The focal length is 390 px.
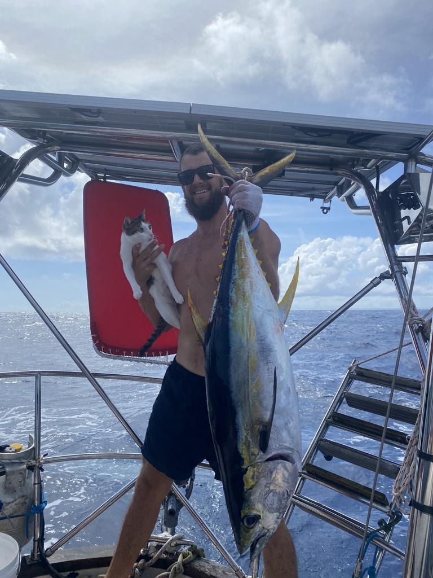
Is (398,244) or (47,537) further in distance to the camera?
(47,537)

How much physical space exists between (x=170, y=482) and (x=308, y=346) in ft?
52.2

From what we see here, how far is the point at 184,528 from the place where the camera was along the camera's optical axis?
392 centimetres

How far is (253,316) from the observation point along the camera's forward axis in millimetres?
1188

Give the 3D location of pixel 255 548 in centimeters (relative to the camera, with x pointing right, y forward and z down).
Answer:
(11, 108, 71)

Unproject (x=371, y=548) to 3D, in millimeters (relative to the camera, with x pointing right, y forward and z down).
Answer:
(1486, 3791, 2493)

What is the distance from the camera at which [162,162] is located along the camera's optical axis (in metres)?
2.15

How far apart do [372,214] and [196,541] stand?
356cm

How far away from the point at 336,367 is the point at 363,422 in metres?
9.58

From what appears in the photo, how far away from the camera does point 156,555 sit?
191 cm

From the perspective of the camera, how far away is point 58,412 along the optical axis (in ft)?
25.2

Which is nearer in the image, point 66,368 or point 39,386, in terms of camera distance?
point 39,386

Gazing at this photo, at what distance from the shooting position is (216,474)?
5.09 ft

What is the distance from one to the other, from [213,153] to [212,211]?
0.58 meters

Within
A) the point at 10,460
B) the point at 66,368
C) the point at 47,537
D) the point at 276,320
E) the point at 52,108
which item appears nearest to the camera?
the point at 276,320

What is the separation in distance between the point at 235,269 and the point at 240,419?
0.46 metres

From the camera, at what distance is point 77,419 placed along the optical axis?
722 centimetres

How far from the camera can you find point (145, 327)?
2533mm

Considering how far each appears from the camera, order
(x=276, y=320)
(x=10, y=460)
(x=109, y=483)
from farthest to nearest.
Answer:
(x=109, y=483), (x=10, y=460), (x=276, y=320)

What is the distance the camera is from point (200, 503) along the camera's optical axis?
4.34 m

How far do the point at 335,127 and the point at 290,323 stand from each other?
30.4 meters

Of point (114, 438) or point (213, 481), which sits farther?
point (114, 438)

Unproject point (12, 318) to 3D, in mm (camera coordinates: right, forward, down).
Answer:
(-36197, 69938, 5143)
